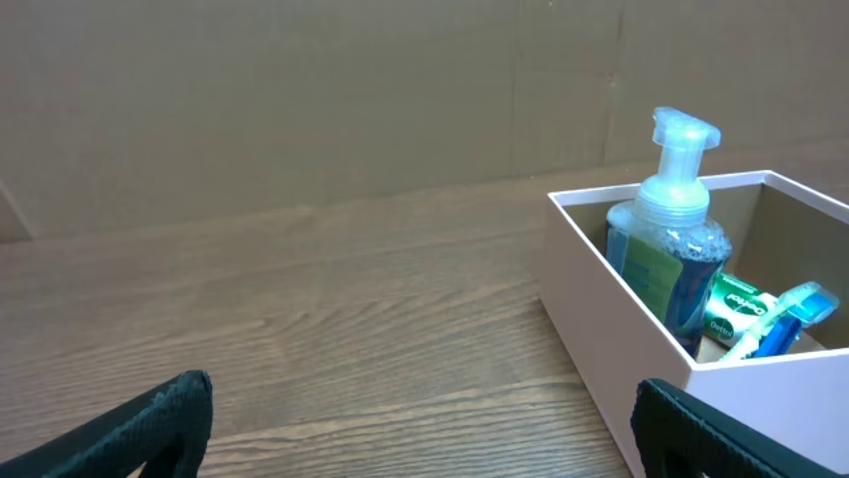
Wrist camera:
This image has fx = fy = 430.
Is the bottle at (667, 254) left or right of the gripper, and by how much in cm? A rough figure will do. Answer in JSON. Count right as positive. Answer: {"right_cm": 15}
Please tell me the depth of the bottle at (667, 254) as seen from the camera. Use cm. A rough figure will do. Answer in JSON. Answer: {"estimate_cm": 27}
